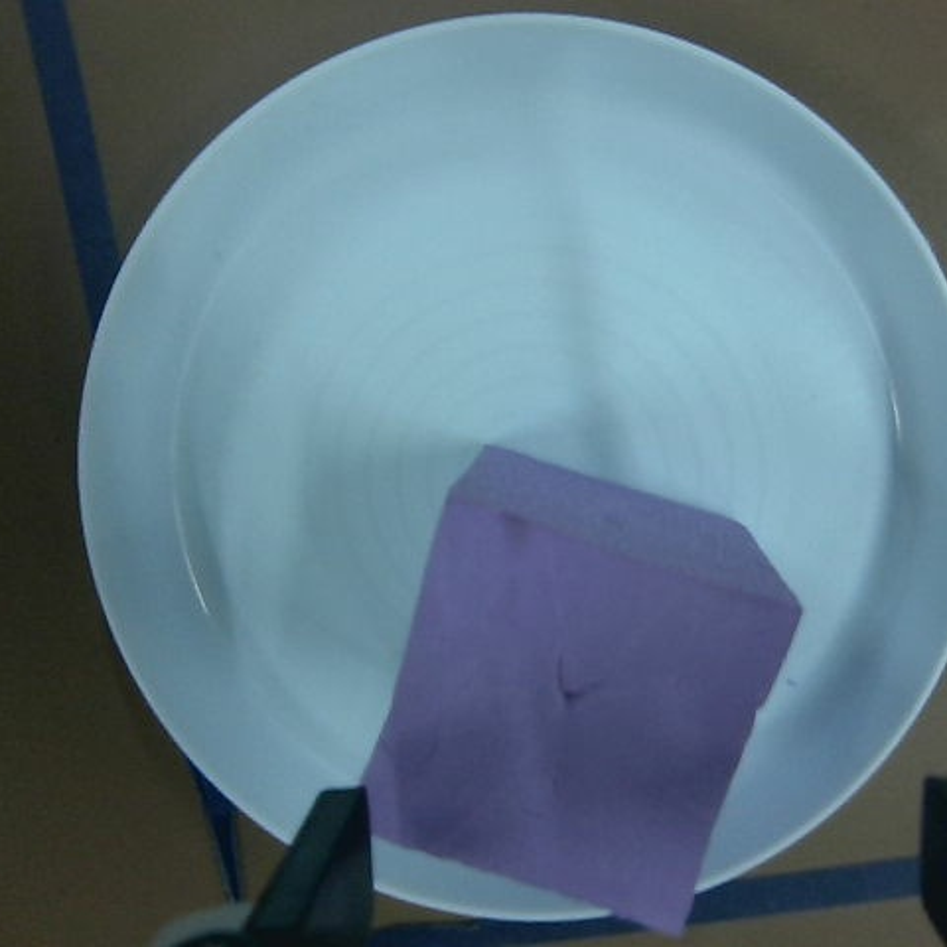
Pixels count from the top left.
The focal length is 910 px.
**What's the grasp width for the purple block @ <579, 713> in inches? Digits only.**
2.4

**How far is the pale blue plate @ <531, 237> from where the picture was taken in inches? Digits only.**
8.0

